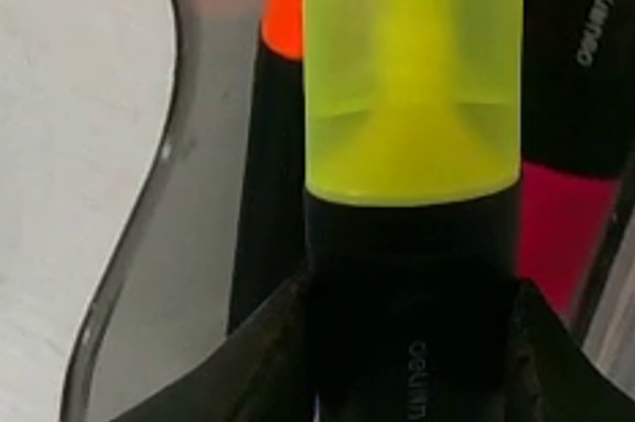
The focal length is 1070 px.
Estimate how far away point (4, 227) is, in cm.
25.8
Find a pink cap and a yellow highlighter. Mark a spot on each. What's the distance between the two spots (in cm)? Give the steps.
Pink cap: at (562, 221), depth ~ 19.4 cm
Yellow highlighter: at (412, 4), depth ~ 12.4 cm
Gap in the image plane ~ 3.7 cm
Depth gap = 19.4 - 12.4 = 7.0 cm
Total distance = sqrt(gap in the image plane**2 + depth gap**2) = sqrt(3.7**2 + 7.0**2) = 7.9 cm
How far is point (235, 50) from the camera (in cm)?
19.1
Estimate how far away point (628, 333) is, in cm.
22.0
